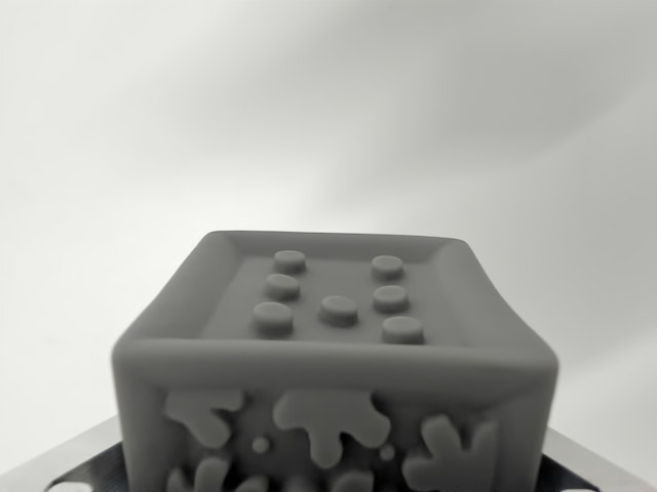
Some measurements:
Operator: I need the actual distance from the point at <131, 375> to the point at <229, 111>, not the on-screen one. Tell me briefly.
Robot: It comes to 182mm.
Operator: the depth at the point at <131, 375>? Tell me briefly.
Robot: Looks like 70mm.
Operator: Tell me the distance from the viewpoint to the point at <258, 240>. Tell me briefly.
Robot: Roughly 106mm.
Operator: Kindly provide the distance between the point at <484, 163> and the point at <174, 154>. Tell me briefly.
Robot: 142mm or so.
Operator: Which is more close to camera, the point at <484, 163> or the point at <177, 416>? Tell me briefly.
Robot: Looks like the point at <177, 416>.
